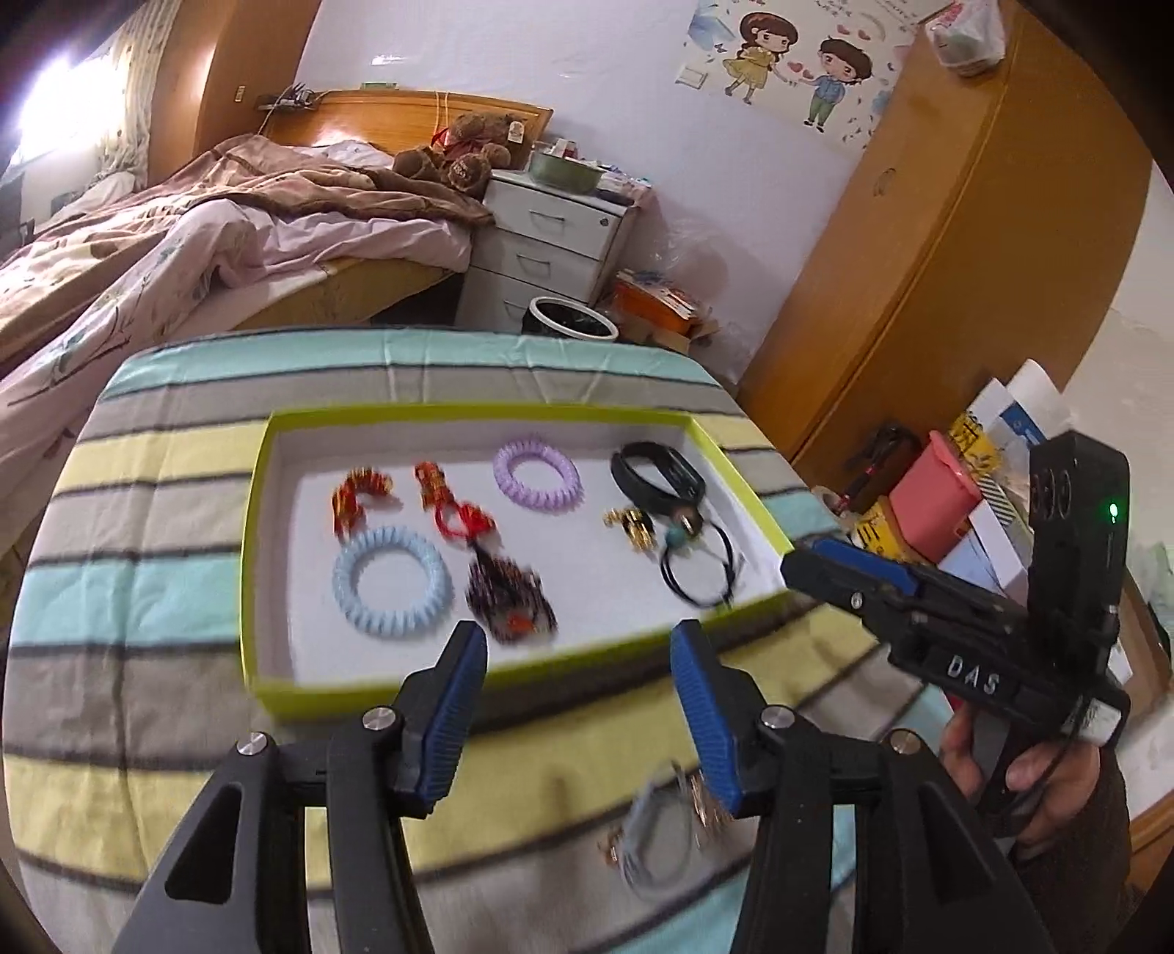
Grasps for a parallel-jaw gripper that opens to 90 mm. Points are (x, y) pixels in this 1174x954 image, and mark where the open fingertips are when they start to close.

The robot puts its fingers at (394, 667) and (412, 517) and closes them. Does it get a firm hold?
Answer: Yes

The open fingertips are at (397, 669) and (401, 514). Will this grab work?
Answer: Yes

